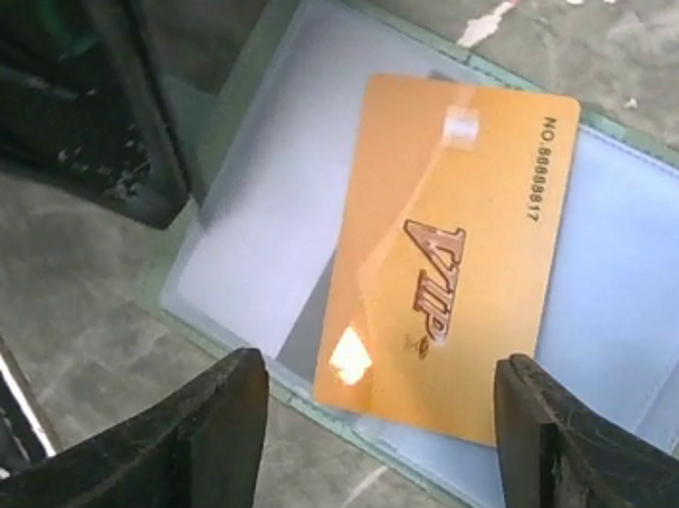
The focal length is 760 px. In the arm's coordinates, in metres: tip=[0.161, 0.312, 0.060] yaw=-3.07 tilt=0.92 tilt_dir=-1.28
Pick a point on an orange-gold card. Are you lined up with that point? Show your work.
Orange-gold card: at (460, 172)
Spot straight below the gripper: (440, 342)
Error right in the image ≈ 0.005 m
Error up in the image ≈ 0.042 m
Image right, in the arm's axes = (cos(yaw), sin(yaw)) = (cos(-3.07), sin(-3.07)) = (-0.997, -0.072)
Image up, in the arm's axes = (-sin(yaw), cos(yaw)) = (0.072, -0.997)
Move = error right * image right + error up * image up = 0.005 * (-0.997, -0.072) + 0.042 * (0.072, -0.997) = (-0.002, -0.042) m
Goal = tip + move = (0.161, 0.312) + (-0.002, -0.042) = (0.159, 0.270) m
Distance to move = sqrt((-0.002)^2 + (-0.042)^2) = 0.042 m
Lined up (within 0.02 m)? 0.042 >= 0.02, so no
